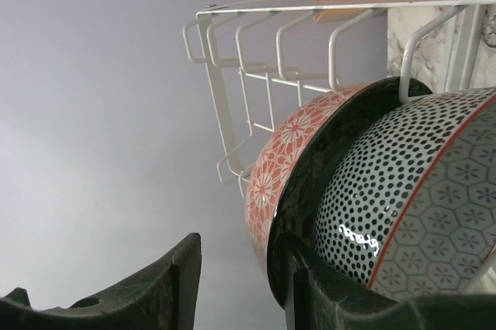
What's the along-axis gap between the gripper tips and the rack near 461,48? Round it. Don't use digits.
six inches
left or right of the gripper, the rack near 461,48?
right
